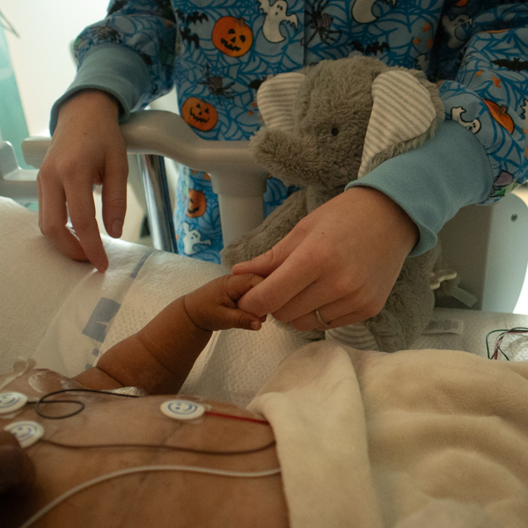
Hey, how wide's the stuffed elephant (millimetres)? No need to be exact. approximately 187 mm
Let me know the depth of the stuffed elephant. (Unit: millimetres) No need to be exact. approximately 493 mm
